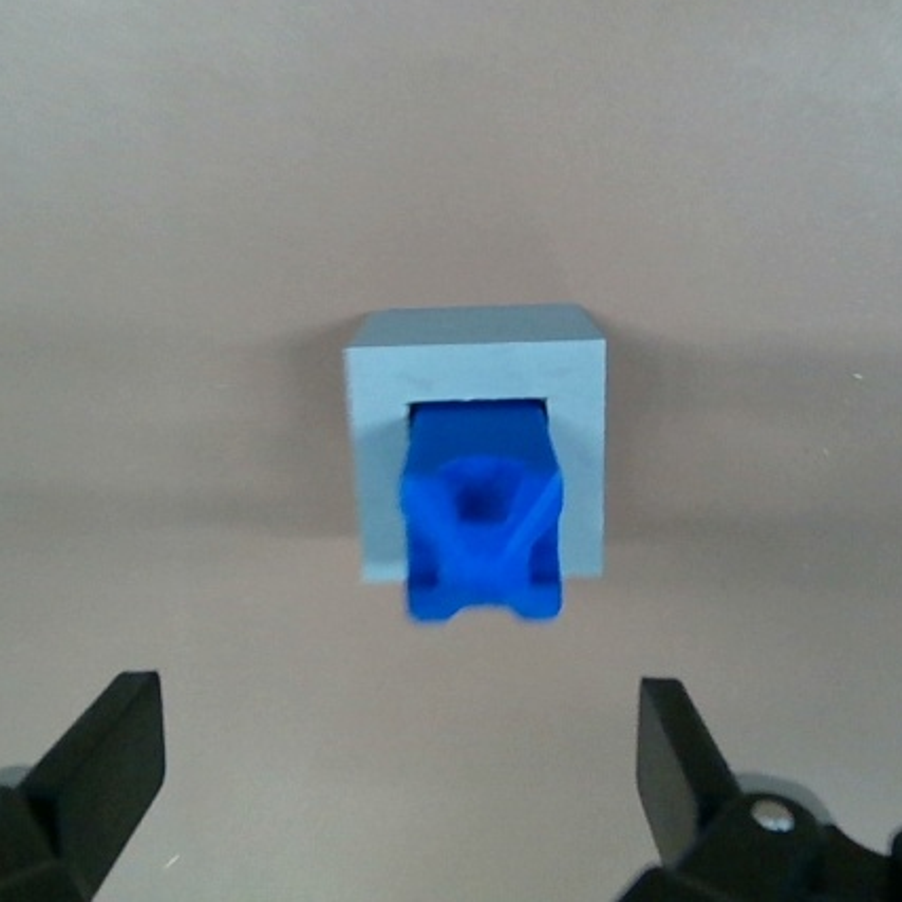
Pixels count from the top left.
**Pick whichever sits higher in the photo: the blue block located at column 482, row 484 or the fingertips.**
The blue block located at column 482, row 484

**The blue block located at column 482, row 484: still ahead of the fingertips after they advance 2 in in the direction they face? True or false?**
True

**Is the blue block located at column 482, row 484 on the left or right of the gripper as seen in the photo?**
right

